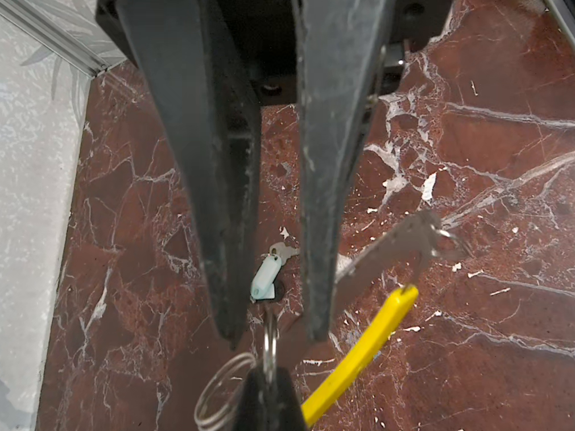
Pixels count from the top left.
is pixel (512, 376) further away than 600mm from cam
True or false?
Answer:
false
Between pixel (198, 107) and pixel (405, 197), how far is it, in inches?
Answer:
13.0
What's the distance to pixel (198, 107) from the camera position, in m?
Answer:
0.082
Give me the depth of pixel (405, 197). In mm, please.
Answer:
384
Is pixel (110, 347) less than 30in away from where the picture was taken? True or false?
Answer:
true
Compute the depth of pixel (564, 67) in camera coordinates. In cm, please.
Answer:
34.9
